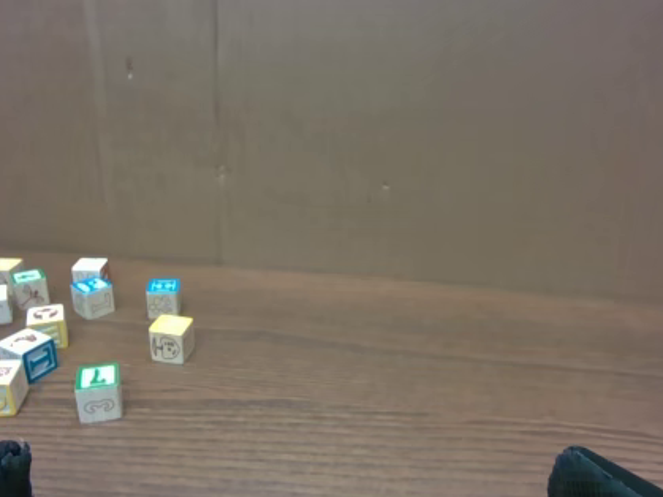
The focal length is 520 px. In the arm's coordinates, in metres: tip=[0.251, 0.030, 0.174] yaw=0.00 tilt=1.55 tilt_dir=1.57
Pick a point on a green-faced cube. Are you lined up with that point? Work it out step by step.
Green-faced cube: pixel (97, 385)
Going straight down, the gripper lands: below the image
Offset right in the image ≈ -0.145 m
Offset up in the image ≈ 0.228 m
Image right, in the arm's axes = (cos(yaw), sin(yaw)) = (cos(0.00), sin(0.00)) = (1.000, 0.000)
Image up, in the arm's axes = (-sin(yaw), cos(yaw)) = (0.000, 1.000)
Move = offset right * image right + offset up * image up = -0.145 * (1.000, 0.000) + 0.228 * (0.000, 1.000) = (-0.145, 0.228) m
New position = tip + move = (0.251, 0.030) + (-0.145, 0.228) = (0.106, 0.258) m
Length of the move = sqrt((-0.145)^2 + 0.228^2) = 0.270 m
Lined up (within 0.02 m)? 0.270 >= 0.02, so no
